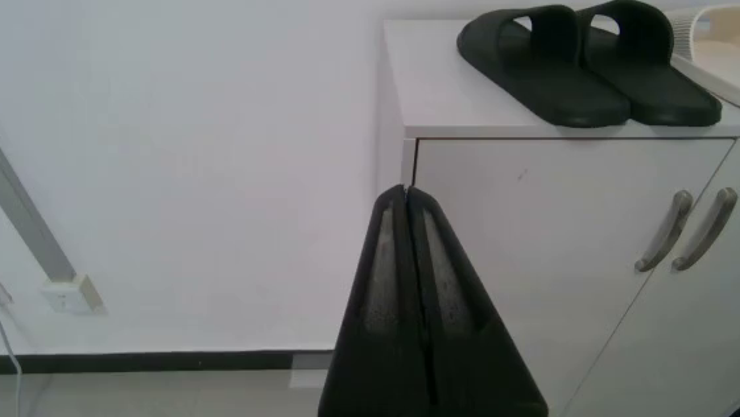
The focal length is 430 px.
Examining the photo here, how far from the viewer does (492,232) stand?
0.30 m

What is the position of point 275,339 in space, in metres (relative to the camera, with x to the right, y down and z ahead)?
(-0.165, 0.227, 0.741)

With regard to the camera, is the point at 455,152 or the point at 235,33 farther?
the point at 235,33

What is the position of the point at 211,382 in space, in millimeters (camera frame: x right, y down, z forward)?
(-283, 309, 760)

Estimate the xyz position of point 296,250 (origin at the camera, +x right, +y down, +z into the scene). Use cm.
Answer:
(-10.6, 5.9, 61.5)

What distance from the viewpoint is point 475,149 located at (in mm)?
258

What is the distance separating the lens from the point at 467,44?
32.6 centimetres

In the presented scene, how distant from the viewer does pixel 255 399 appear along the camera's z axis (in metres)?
0.74

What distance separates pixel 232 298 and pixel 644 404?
1.869ft

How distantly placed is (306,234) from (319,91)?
0.671 ft

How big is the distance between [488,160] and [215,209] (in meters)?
0.41

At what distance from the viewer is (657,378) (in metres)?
0.45

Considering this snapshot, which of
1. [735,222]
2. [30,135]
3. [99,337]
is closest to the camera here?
[735,222]

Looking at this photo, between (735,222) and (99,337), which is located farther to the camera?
(99,337)

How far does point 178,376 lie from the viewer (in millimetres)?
763

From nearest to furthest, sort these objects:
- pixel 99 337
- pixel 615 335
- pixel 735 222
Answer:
pixel 735 222 < pixel 615 335 < pixel 99 337

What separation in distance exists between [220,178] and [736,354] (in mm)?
597

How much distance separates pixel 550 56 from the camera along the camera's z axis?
312 mm

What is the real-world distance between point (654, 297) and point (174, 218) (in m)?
0.55

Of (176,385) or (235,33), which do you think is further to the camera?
(176,385)

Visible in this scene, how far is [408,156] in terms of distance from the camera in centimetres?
25.8

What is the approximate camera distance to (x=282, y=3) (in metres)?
0.43

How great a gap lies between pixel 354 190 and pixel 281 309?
0.26 meters
